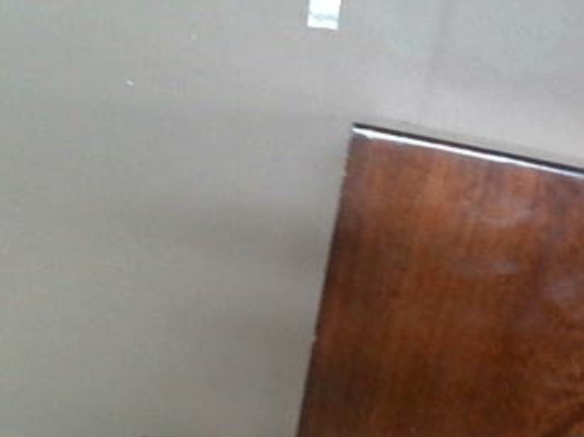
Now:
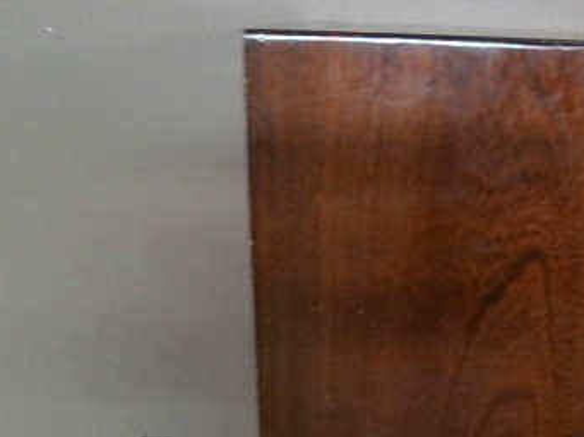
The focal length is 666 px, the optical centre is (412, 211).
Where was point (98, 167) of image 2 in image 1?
[144, 224]
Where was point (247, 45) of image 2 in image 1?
[354, 139]
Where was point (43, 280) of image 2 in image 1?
[59, 330]
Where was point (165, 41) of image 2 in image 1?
[240, 114]
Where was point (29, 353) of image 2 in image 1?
[25, 405]
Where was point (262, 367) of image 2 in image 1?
out of view
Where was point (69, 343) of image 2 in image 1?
[69, 401]
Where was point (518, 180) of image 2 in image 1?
out of view
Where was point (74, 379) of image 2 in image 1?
out of view
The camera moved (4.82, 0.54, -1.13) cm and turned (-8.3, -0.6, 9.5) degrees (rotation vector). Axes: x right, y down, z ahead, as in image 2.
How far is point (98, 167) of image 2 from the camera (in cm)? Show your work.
Same point in image 1: (144, 224)
Lens distortion: small
With the camera's turn undone = (144, 224) rotated by (8.3, 0.6, -9.5) degrees = (149, 171)
Parallax in x = 149 − 98 = 51 px
Pixels from centre = 149 − 412 = -263 px
Depth = (focal length × move right − pixels from centre × move ahead) / parallax = (666 × 4.82 − (-263) × (-1.13)) / 51 = (3210.12 − 297.19) / 51 = 2912.93 / 51 = 57.1 cm
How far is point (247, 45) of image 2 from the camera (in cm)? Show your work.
Same point in image 1: (354, 139)
Lens distortion: small
With the camera's turn undone = (354, 139) rotated by (8.3, 0.6, -9.5) degrees = (340, 50)
Parallax in x = 340 − 247 = 93 px
Pixels from centre = 340 − 412 = -72 px
Depth = (focal length × move right − pixels from centre × move ahead) / parallax = (666 × 4.82 − (-72) × (-1.13)) / 93 = (3210.12 − 81.36) / 93 = 3128.76 / 93 = 33.6 cm
